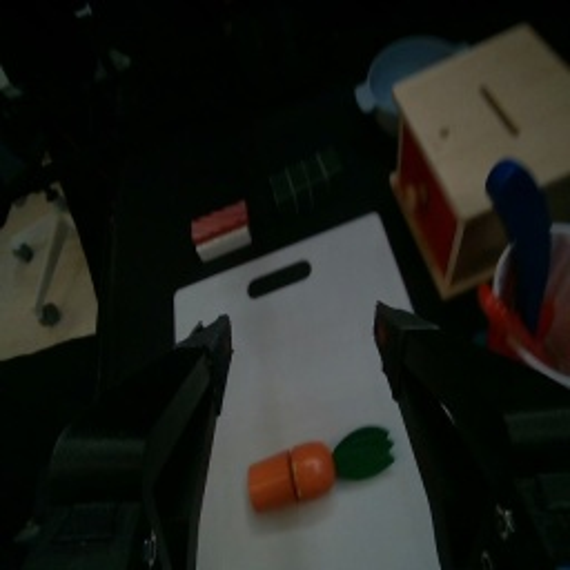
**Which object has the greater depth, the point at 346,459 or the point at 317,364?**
The point at 317,364.

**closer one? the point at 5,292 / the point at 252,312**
The point at 252,312.

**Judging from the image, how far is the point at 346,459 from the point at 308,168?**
267 millimetres.

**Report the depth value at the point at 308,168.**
448 millimetres.

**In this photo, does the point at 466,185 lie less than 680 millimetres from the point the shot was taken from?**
Yes.

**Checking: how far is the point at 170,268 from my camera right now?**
460 millimetres.

